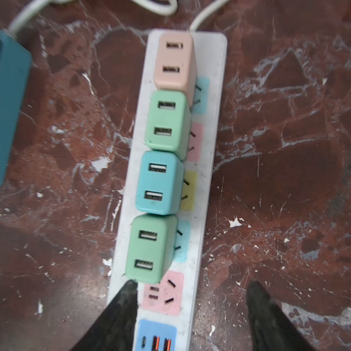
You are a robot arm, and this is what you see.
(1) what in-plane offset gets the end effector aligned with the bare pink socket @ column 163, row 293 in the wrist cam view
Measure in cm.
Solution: Left 2.1 cm; down 7.6 cm.
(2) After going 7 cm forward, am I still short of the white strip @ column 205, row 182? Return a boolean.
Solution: True
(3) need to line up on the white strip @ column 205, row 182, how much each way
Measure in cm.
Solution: Right 1.6 cm; up 0.3 cm.
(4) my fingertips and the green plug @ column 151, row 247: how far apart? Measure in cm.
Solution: 4.5 cm.
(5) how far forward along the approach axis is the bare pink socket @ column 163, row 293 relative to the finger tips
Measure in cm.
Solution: 5.0 cm.
